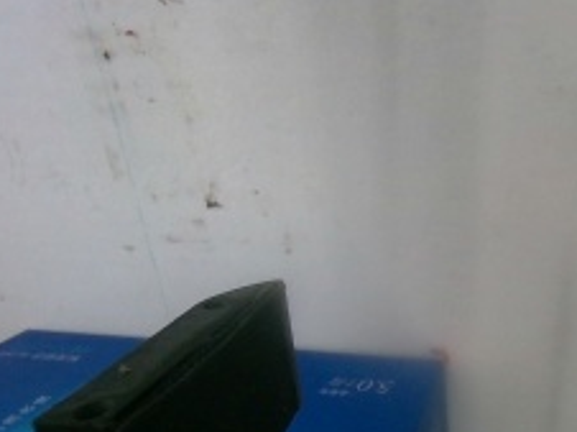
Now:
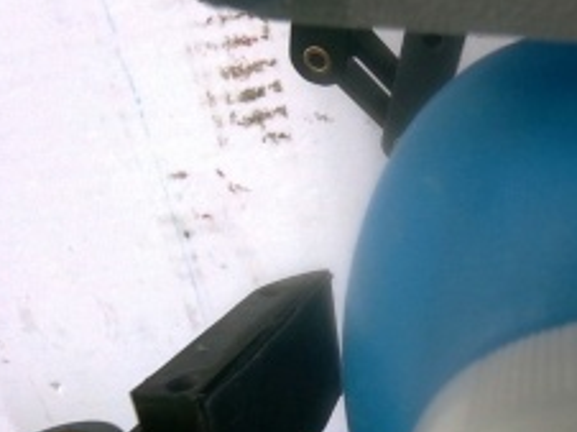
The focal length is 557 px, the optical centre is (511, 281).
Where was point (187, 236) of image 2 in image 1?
[107, 58]
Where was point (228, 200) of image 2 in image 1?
[157, 14]
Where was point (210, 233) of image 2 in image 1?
[135, 56]
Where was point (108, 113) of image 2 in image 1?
out of view
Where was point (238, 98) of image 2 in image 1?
out of view
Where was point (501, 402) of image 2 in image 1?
out of view
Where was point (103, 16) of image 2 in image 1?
out of view
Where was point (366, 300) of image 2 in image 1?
moved
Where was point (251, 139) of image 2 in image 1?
out of view
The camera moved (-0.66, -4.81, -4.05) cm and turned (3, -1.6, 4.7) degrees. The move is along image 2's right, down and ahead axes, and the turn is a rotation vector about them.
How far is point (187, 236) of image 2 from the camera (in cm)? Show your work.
Match in image 1: (107, 58)
Lens distortion: small
Without the rotation = (107, 58) rotated by (-3, 1.6, -4.7) degrees = (122, 127)
Shift in y = 127 - 236 = -109 px
Pixels from centre = 127 - 281 = -154 px
Depth = (focal length * move down - pixels from centre * move ahead) / shift = (557 * (-4.81) - (-154) * (-4.05)) / (-109) = (-2679.17 - 623.7) / (-109) = -3302.87 / (-109) = 30.3 cm
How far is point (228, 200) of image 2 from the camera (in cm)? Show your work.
Match in image 1: (157, 14)
Lens distortion: small
Without the rotation = (157, 14) rotated by (-3, 1.6, -4.7) degrees = (167, 81)
Shift in y = 81 - 200 = -119 px
Pixels from centre = 81 - 281 = -200 px
Depth = (focal length * move down - pixels from centre * move ahead) / shift = (557 * (-4.81) - (-200) * (-4.05)) / (-119) = (-2679.17 - 810) / (-119) = -3489.17 / (-119) = 29.3 cm
